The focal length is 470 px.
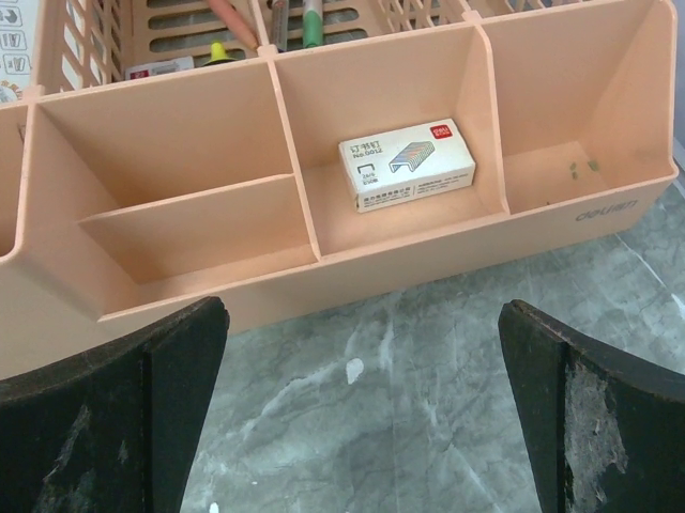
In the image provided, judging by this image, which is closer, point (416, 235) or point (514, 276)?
point (416, 235)

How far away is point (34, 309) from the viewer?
0.154 meters

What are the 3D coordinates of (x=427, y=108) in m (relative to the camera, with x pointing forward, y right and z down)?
(0.203, 0.038, -0.066)

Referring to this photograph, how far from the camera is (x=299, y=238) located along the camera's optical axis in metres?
0.209

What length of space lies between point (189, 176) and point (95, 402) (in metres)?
0.132

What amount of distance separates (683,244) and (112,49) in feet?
1.044

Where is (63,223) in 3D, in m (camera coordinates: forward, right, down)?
(0.157, -0.090, -0.011)

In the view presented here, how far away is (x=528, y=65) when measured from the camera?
0.630ft

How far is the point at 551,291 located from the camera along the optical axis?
0.213m

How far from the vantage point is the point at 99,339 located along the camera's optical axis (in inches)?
7.19

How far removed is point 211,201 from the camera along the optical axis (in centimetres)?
17.6

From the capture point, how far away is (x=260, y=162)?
0.204 m

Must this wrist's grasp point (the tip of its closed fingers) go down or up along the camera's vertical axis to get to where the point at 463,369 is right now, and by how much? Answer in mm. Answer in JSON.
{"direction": "down", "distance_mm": 31}

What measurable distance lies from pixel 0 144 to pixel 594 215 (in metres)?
0.236

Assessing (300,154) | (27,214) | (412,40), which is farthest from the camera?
(300,154)

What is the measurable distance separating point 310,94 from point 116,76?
5.19 inches

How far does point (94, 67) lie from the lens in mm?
227

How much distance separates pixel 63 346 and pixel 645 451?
0.189 metres

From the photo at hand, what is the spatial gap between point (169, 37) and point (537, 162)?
242 mm

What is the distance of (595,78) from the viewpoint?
0.680 feet

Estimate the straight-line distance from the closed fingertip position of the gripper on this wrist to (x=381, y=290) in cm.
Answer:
6.4

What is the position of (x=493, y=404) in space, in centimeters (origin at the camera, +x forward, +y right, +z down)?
(18.9, 6.3, 6.2)

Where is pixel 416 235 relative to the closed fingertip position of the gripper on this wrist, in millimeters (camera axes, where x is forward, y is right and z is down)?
(33, 23, -26)

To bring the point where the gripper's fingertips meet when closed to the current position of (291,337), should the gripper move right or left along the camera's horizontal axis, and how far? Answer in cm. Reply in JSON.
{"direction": "left", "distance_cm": 2.9}

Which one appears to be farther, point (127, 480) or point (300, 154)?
point (300, 154)

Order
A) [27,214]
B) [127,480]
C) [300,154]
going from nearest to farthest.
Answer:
[127,480], [27,214], [300,154]

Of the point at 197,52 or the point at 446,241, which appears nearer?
the point at 446,241
